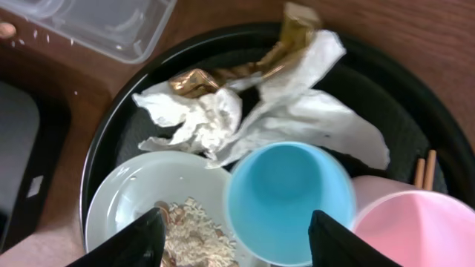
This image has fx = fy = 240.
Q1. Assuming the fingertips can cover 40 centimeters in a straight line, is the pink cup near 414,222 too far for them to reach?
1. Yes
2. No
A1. 2. No

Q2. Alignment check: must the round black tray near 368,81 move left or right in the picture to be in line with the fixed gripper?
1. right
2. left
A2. 2. left

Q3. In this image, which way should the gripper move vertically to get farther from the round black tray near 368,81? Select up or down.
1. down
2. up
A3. 1. down

